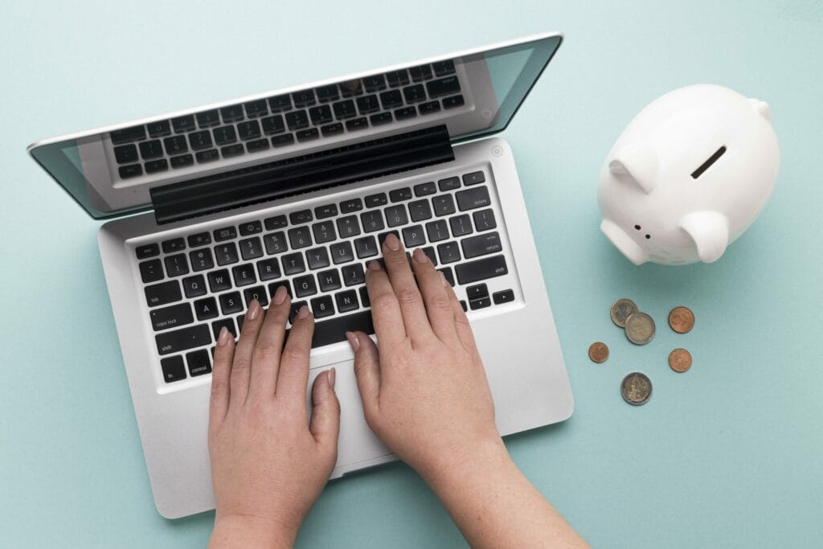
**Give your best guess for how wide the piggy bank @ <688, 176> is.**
Approximately 0.109 metres.

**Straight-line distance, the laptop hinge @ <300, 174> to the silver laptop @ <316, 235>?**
Approximately 0.047 metres.

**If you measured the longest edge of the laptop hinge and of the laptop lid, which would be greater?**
The laptop lid.

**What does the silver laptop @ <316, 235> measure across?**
Approximately 0.311 metres.

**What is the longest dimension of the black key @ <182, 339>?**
Approximately 0.040 metres.

